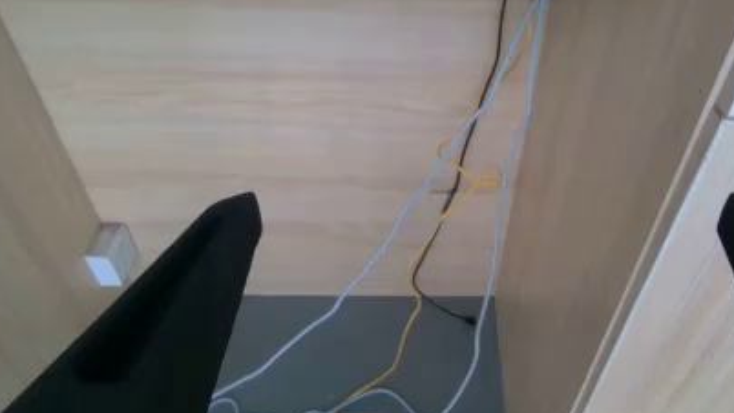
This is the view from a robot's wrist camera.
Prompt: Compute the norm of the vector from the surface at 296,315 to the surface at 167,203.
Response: Around 31.9 centimeters.

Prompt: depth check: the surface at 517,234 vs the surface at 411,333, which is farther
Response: The surface at 411,333, it's more distant.

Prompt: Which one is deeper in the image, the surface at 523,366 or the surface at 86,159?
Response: It would be the surface at 86,159.

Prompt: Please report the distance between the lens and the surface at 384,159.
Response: I'd say 101.8 centimeters.

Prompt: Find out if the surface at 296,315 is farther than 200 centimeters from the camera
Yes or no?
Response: No

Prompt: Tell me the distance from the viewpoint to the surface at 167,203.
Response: Around 113.1 centimeters.

